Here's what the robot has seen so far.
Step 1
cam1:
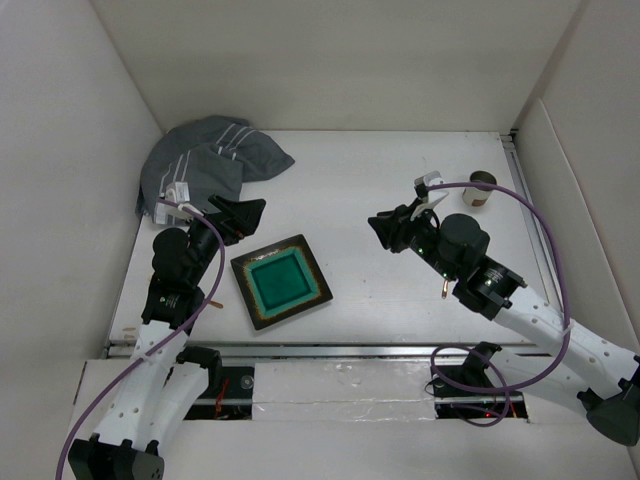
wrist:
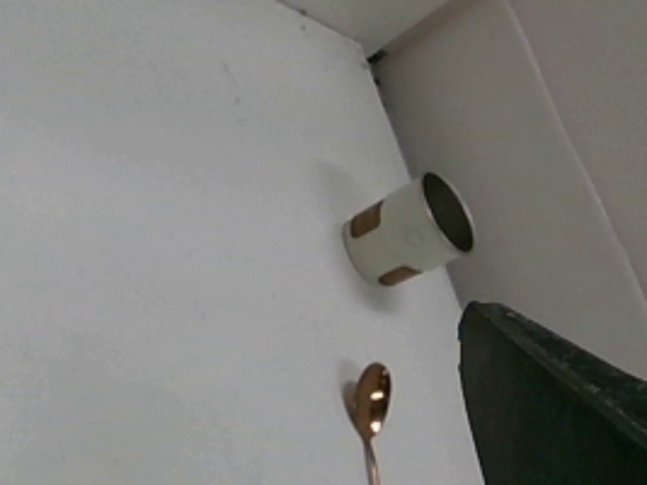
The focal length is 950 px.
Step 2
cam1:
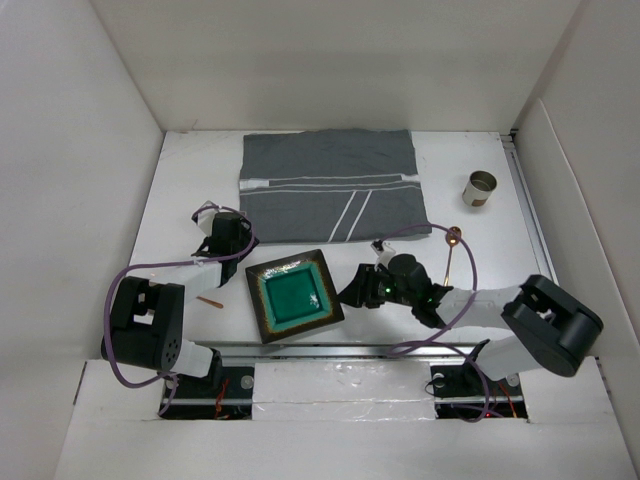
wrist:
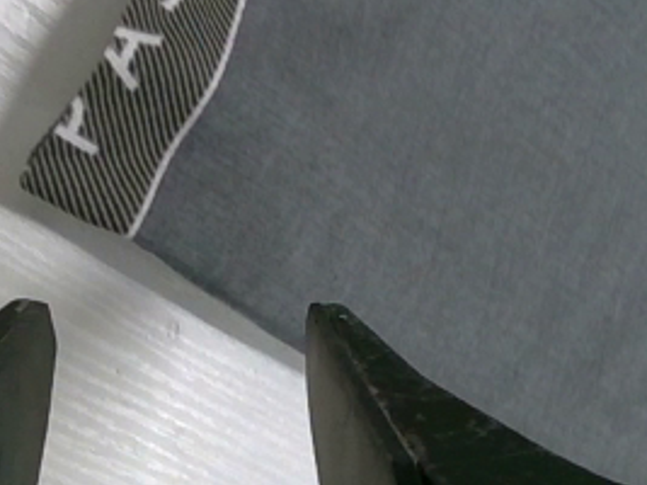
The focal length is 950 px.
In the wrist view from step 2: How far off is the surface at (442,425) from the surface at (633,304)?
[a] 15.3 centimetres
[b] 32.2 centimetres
[a] 15.3 centimetres

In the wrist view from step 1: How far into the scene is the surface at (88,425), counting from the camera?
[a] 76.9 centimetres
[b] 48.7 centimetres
[b] 48.7 centimetres

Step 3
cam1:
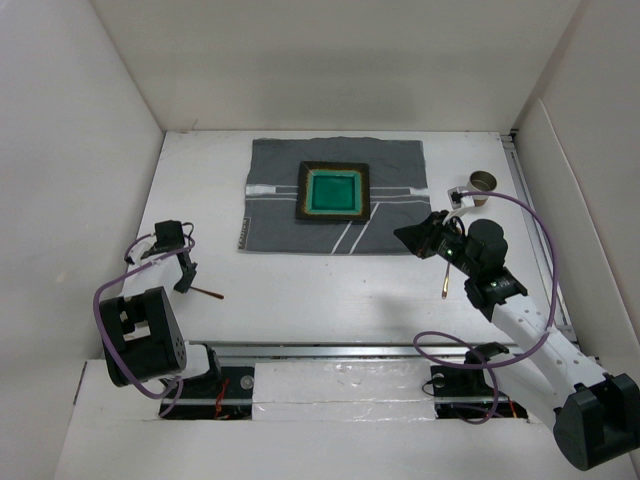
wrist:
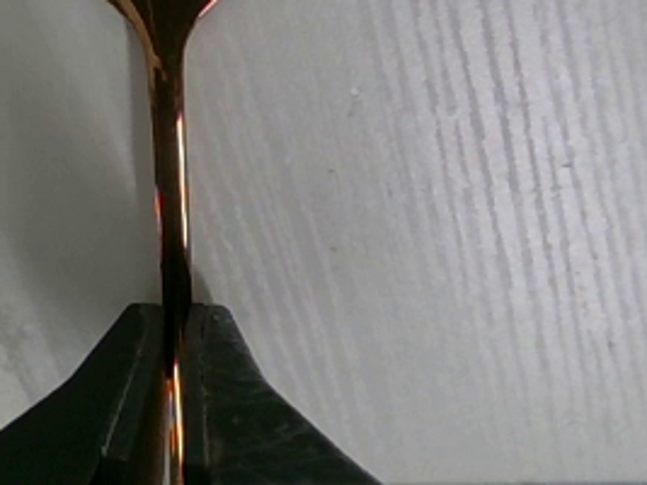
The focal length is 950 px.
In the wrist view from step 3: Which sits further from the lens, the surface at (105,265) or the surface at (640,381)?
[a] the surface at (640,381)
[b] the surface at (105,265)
[a] the surface at (640,381)

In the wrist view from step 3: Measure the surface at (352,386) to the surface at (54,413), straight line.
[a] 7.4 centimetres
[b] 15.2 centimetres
[a] 7.4 centimetres

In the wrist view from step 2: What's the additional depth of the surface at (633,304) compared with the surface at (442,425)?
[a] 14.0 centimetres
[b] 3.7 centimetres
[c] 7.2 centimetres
[a] 14.0 centimetres

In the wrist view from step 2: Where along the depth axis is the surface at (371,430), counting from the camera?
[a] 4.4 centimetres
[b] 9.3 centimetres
[b] 9.3 centimetres

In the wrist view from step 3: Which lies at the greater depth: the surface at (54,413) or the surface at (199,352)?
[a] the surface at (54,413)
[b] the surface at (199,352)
[b] the surface at (199,352)

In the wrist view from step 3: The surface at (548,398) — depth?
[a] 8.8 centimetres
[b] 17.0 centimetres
[b] 17.0 centimetres

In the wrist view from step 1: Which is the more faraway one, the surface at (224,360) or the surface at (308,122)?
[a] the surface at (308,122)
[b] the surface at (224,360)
[a] the surface at (308,122)

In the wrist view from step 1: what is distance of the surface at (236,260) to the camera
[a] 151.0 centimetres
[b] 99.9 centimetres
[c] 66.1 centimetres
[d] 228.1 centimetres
[c] 66.1 centimetres

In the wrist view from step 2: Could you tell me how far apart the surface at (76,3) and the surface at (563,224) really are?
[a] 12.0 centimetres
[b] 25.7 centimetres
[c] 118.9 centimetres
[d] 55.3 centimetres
[a] 12.0 centimetres

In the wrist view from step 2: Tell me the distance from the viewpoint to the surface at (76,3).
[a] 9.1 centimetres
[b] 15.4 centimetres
[b] 15.4 centimetres

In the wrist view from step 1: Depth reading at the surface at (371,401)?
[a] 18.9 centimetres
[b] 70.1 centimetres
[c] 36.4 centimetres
[b] 70.1 centimetres

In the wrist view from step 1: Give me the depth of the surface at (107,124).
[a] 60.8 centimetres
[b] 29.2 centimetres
[a] 60.8 centimetres

